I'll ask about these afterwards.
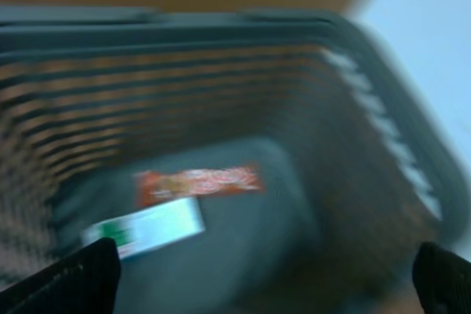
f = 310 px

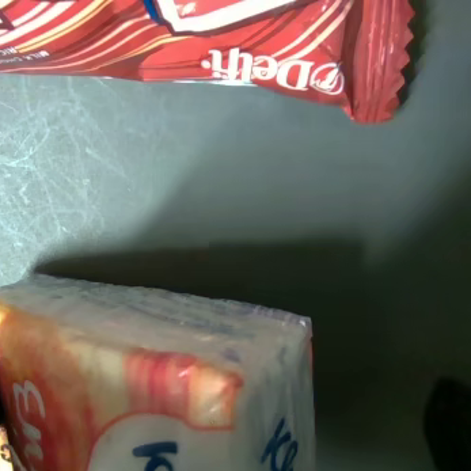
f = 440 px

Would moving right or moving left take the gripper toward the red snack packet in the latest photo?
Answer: right
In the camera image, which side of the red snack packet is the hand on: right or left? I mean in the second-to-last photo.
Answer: right
